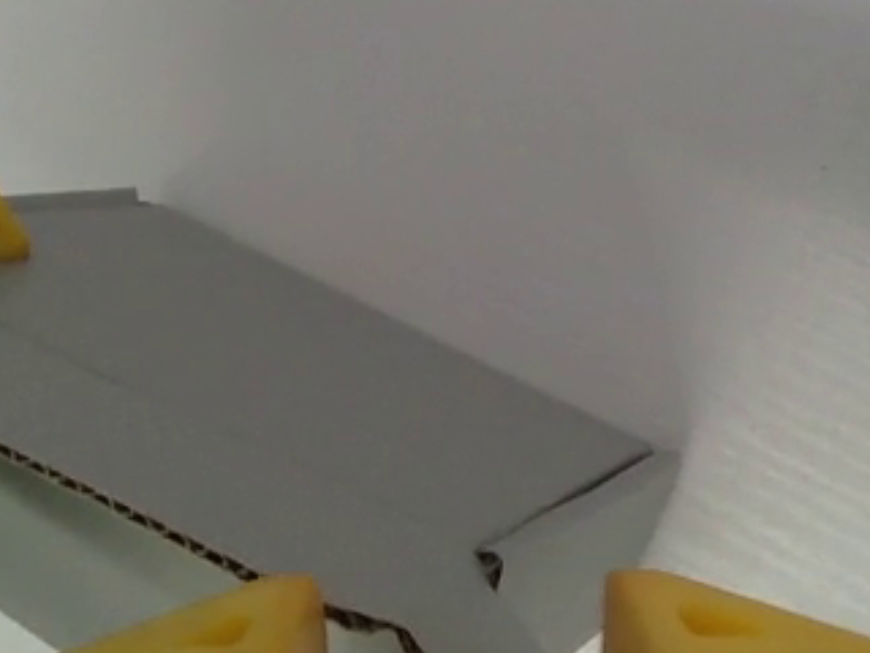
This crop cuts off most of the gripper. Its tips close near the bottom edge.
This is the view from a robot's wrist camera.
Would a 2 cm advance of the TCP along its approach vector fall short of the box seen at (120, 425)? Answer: Yes
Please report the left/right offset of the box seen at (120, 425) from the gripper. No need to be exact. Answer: Roughly 4 cm left for the box seen at (120, 425).
